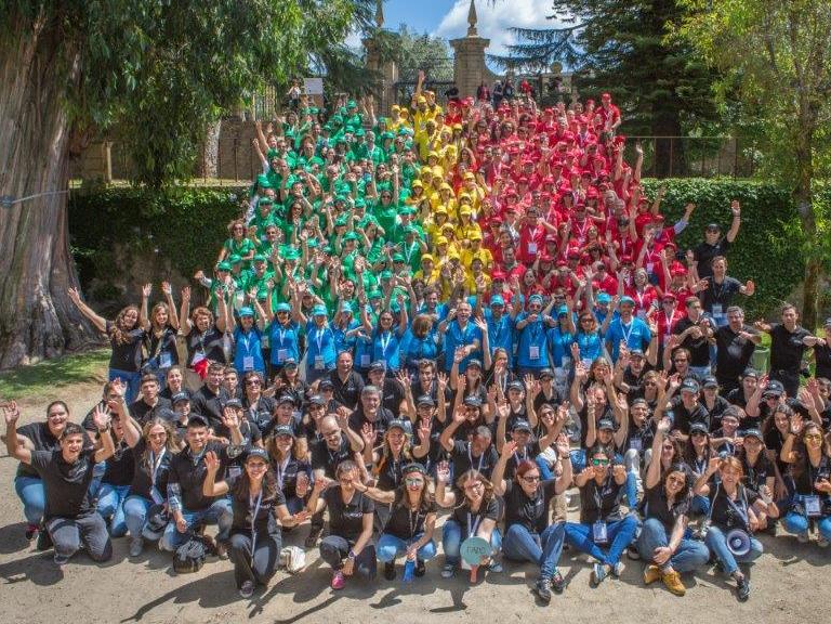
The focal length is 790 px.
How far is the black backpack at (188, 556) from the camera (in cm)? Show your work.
Edges: (191, 535), (191, 572)
Physical size ≈ 32.3 cm
Size in the image = 572 - 535 = 37 px
Distance from the camera = focal length * physical size / size in the image = 790 * 32.3 / 37 = 689.6 cm
